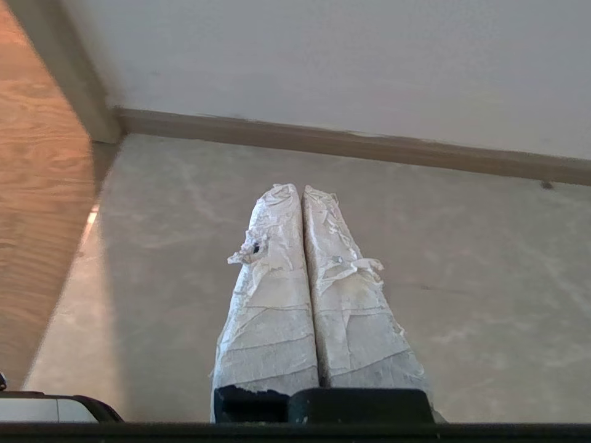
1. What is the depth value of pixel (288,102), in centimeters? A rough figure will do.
79
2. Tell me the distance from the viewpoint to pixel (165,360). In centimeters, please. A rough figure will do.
67
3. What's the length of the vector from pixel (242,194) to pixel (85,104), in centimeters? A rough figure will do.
36
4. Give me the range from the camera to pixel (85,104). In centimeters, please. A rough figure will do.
77
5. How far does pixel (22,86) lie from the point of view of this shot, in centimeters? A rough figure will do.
96
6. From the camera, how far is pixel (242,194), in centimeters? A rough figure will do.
83
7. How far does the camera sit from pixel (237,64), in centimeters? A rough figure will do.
72
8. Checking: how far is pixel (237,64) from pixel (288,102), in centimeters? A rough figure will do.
13
